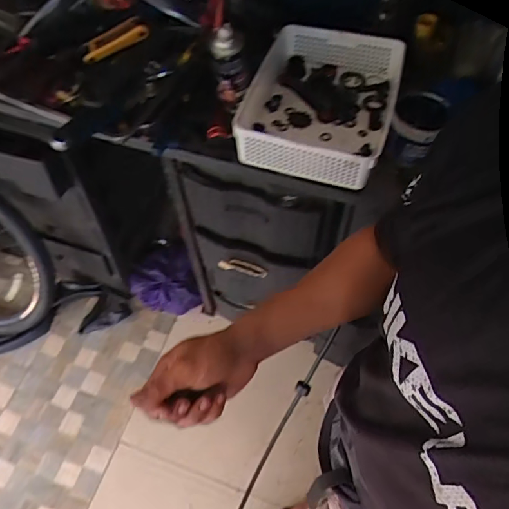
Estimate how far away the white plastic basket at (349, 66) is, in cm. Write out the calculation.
Opposite edges: (333, 29), (299, 178)
Real size ≈ 27.8 cm
Apparent size = √((333 − 299)² + (178 − 29)²) = 153 px
Focal length ≈ 460 px
Depth = focal length × real size / apparent size = 460 × 27.8 / 153 = 83.6 cm
